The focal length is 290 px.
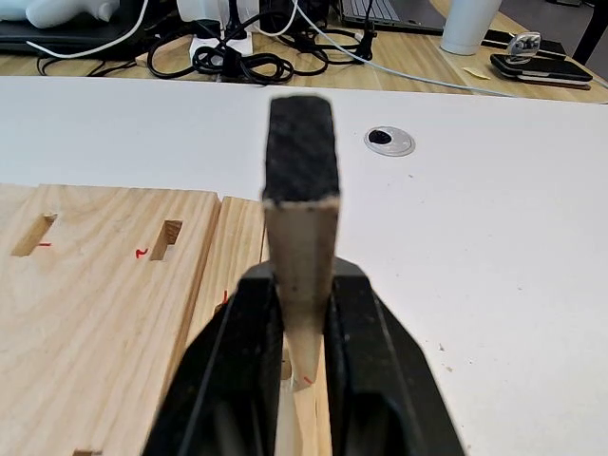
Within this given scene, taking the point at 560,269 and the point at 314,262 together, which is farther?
the point at 560,269

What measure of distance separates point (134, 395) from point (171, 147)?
9.68 inches

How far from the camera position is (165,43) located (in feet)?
1.539

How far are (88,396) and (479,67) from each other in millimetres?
669

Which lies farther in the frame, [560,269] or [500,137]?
[500,137]

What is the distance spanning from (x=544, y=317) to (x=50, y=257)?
0.335 meters

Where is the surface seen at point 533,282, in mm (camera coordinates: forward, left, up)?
(221, -176, -28)

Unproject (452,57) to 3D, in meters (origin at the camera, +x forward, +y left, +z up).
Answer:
(0.527, -0.272, 0.344)

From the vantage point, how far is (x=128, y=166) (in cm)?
28.0

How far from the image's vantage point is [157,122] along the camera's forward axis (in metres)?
0.330

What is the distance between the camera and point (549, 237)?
0.251 meters

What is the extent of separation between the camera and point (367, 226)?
249mm

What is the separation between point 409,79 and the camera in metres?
0.459

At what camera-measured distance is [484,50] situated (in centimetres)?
55.9

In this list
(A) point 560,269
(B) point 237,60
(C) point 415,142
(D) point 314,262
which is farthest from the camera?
(B) point 237,60

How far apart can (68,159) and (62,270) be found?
0.164 metres

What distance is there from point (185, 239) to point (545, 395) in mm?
246

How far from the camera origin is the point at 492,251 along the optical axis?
0.239m

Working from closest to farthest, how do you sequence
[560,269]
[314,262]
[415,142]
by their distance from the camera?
[314,262]
[560,269]
[415,142]

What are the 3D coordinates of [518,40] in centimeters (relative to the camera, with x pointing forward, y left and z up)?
(51.1, -38.5, 36.8)

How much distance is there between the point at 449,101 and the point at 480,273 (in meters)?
0.291

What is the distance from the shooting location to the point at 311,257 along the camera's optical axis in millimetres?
60

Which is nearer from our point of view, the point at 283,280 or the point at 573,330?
the point at 283,280
